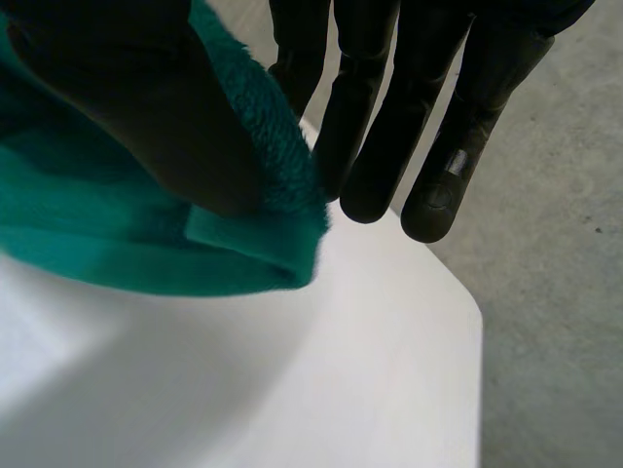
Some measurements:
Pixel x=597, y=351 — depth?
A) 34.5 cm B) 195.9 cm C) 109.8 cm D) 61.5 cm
D
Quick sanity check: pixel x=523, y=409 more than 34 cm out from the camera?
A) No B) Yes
B
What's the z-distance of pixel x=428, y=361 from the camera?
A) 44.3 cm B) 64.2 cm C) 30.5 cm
A
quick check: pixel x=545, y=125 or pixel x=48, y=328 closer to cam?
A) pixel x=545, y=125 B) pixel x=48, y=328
B
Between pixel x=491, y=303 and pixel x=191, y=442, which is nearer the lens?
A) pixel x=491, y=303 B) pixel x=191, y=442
B
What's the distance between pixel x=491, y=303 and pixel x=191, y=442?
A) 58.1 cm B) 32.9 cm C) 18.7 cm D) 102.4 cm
A
